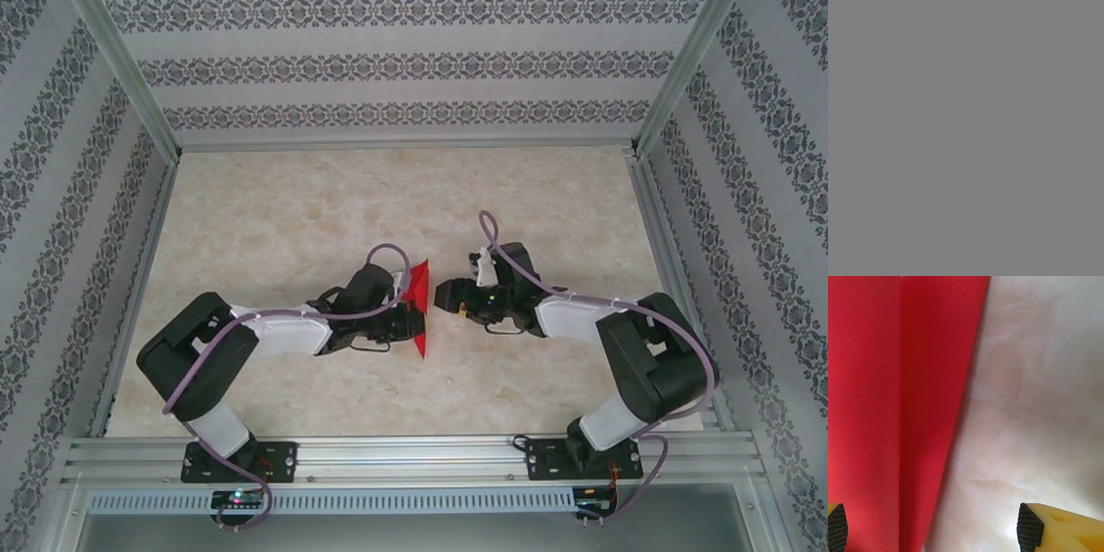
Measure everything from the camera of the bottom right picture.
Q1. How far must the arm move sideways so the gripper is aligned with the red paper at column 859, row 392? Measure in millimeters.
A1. left by 28mm

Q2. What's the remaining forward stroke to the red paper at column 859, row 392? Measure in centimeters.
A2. 3.5cm

